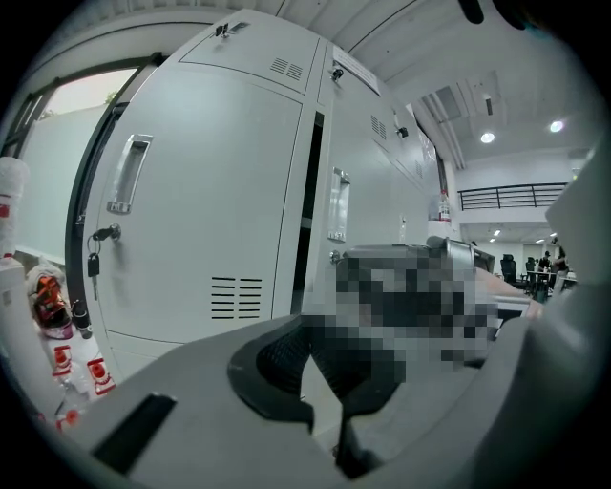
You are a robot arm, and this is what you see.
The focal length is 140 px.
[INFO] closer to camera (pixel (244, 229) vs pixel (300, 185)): Pixel (244, 229)
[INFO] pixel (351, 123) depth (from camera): 10.7in
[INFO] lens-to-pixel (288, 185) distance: 8.1in
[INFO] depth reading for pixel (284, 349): 2.9in
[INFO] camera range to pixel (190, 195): 5.6in
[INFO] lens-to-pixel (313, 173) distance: 8.9in
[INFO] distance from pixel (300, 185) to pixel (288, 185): 0.8in
